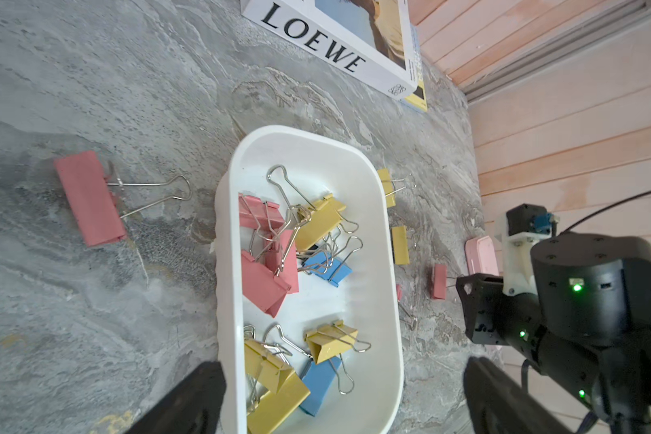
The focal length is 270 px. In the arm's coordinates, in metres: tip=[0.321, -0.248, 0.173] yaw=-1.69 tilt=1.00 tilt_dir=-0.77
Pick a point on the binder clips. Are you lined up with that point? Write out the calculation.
Binder clips: at (265, 280)
Where the gripper would land if lowered vertically: (235, 338)
Offset right in the picture ≈ 0.029 m
Offset up in the picture ≈ 0.033 m
Picture right, in the arm's axes = (cos(yaw), sin(yaw)) = (cos(-1.69), sin(-1.69)) = (-0.119, -0.993)
Picture up, in the arm's axes = (-sin(yaw), cos(yaw)) = (0.993, -0.119)
Move = offset right × picture right + offset up × picture up = 0.029 × (-0.119, -0.993) + 0.033 × (0.993, -0.119) = (0.029, -0.033) m
New position = tip + move = (0.321, -0.248) + (0.029, -0.033) = (0.350, -0.281) m
Length of the move = √(0.029² + (-0.033)²) = 0.044 m
Lined up (within 0.02 m)? 0.044 ≥ 0.02, so no
